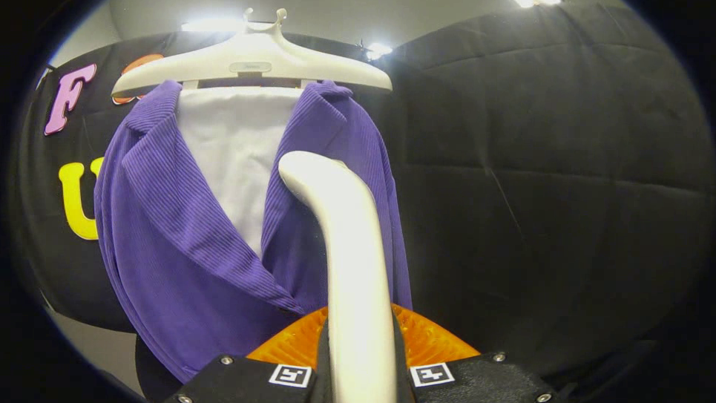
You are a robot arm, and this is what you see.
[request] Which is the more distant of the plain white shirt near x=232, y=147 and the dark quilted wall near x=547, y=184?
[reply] The dark quilted wall.
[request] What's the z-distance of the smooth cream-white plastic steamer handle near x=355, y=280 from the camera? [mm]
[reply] 108 millimetres.
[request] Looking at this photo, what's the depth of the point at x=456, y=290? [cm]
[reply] 63.4 centimetres.
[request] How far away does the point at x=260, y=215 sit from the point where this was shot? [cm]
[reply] 21.6 centimetres.
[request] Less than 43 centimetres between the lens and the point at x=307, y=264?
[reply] Yep.
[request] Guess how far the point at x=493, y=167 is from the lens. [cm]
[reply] 52.3 centimetres.
